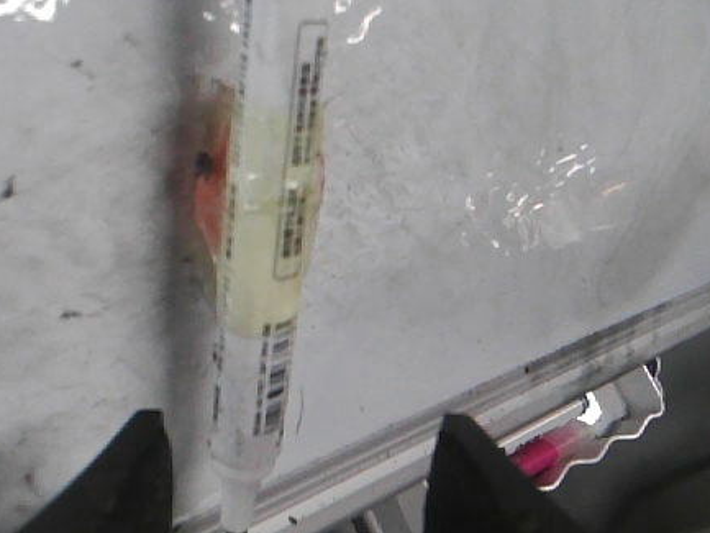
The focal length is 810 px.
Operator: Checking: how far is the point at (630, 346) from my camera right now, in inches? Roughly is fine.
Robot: 12 in
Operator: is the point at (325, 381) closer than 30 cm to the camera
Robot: yes
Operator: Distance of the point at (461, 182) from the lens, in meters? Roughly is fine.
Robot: 0.21 m
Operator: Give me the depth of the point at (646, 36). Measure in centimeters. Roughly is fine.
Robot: 24 cm
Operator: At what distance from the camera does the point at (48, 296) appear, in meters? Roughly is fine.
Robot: 0.14 m
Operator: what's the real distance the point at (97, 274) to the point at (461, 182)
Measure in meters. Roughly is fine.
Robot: 0.10 m
